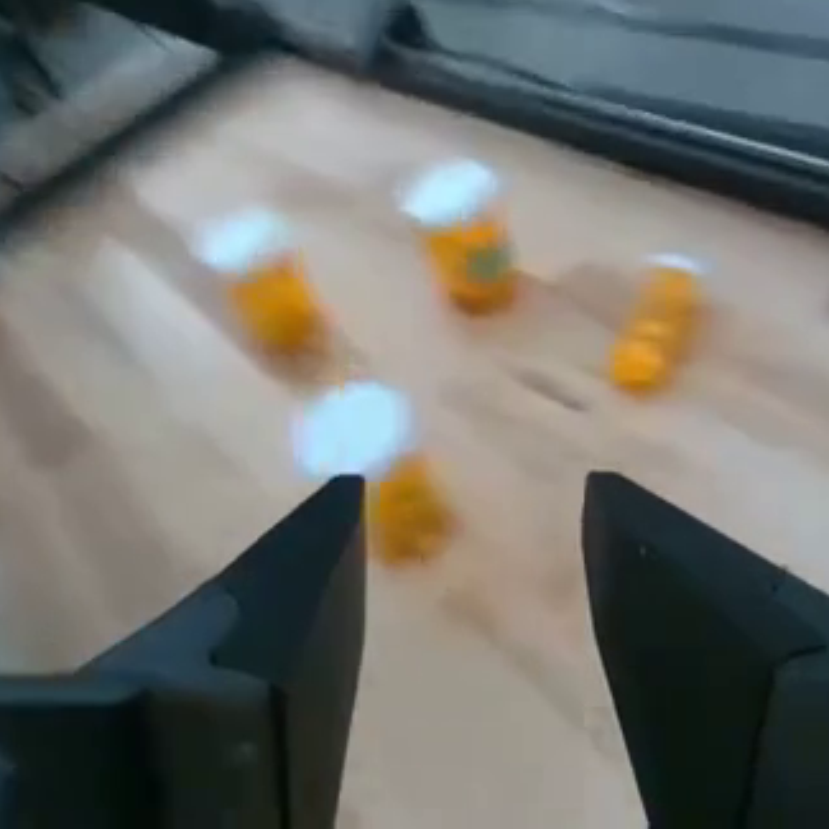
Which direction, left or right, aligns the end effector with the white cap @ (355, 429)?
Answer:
Left.
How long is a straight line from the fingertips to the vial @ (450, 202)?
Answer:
31 cm.
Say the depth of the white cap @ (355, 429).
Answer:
31 cm.
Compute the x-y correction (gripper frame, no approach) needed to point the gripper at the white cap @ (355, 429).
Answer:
2 cm to the left and 7 cm down.
